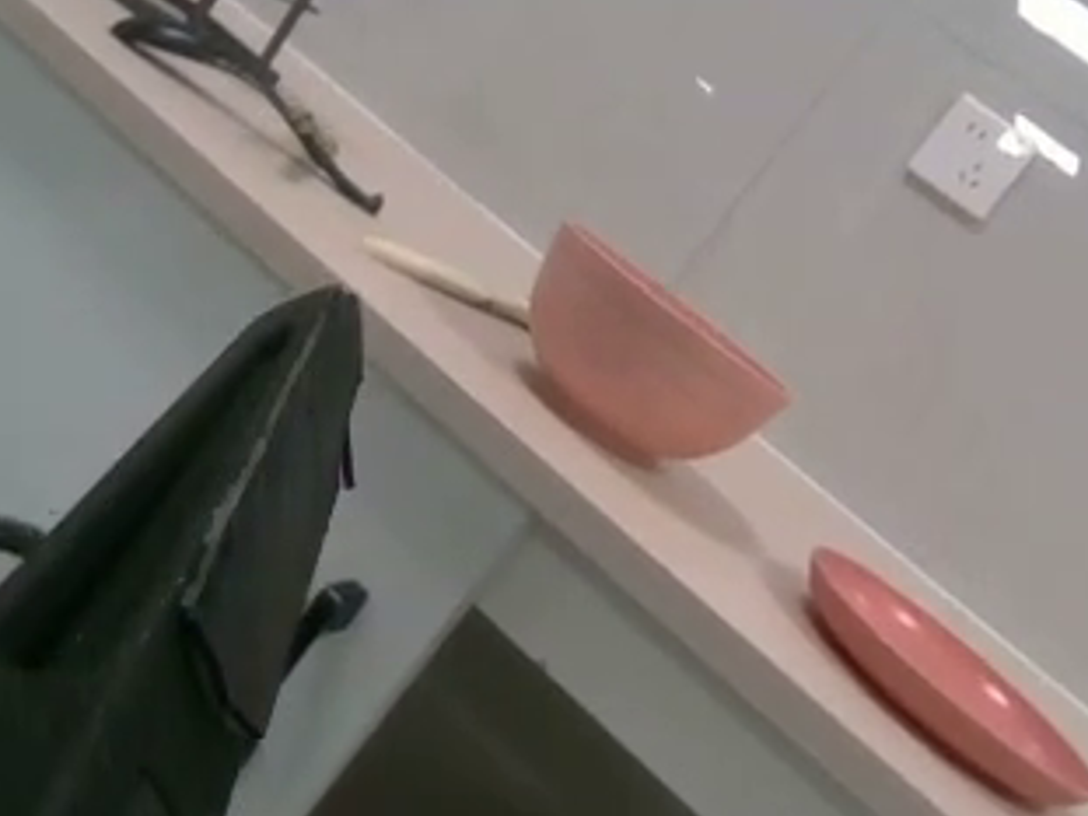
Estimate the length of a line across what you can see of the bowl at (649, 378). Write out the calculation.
Physical size ~ 12.1 cm
Endpoints: (536, 288), (730, 443)
Size in pixels = sqrt((730 - 536)**2 + (443 - 288)**2) = 248 px
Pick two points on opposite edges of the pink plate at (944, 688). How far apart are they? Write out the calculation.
Physical size ~ 15.5 cm
Endpoints: (812, 571), (1074, 804)
Size in pixels = sqrt((1074 - 812)**2 + (804 - 571)**2) = 351 px
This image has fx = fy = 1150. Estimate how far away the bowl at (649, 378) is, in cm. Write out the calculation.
Depth = focal length * physical size / size in pixels = 1150 * 12.1 / 248 = 56.1 cm
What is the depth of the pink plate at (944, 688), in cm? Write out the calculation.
Depth = focal length * physical size / size in pixels = 1150 * 15.5 / 351 = 50.8 cm
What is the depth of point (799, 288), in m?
1.04
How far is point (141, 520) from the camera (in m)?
0.09
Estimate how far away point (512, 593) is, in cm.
48.4
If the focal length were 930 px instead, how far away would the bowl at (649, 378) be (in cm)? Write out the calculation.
Depth = focal length * physical size / size in pixels = 930 * 12.1 / 248 = 45.4 cm
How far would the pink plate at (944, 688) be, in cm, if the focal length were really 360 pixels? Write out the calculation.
Depth = focal length * physical size / size in pixels = 360 * 15.5 / 351 = 15.9 cm
